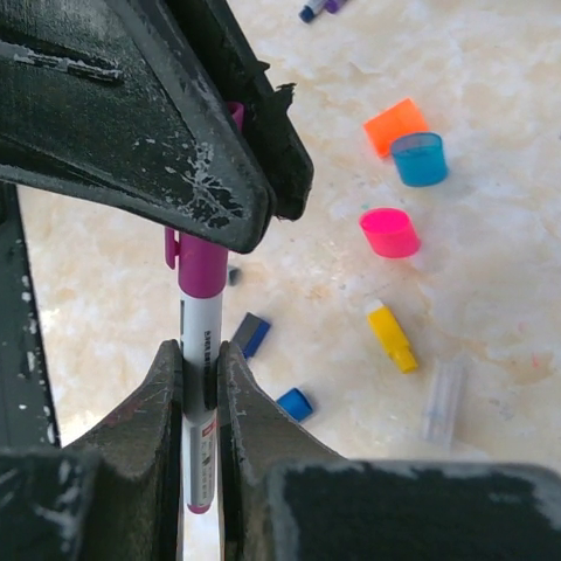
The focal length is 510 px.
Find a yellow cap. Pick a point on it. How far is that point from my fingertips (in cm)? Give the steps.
Where the fingertips would meet: at (205, 354), depth ≈ 14.9 cm
Yellow cap: at (392, 338), depth ≈ 25.7 cm
Ahead = object depth - fingertip depth = 25.7 - 14.9 = 10.8 cm
Right of the fingertips ≈ 9.2 cm
Down from the fingertips ≈ 0.7 cm
Distance = √(ahead² + right² + down²) = √(10.8² + 9.2² + 0.7²) = 14.2 cm
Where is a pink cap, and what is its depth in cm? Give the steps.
Position in the image: (390, 233)
Edges: (369, 243), (411, 222)
Apparent span = √((411 - 369)² + (243 - 222)²) = 47 px
Real span ≈ 2.5 cm
Depth = focal length · real span / apparent span = 510 · 2.5 / 47 = 27.1 cm
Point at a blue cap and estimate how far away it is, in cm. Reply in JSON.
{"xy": [421, 159], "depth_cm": 27.1}
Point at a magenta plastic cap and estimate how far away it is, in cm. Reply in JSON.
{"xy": [202, 264], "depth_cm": 10.9}
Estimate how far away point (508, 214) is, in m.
0.261
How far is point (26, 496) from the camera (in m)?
0.033
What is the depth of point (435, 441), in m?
0.238
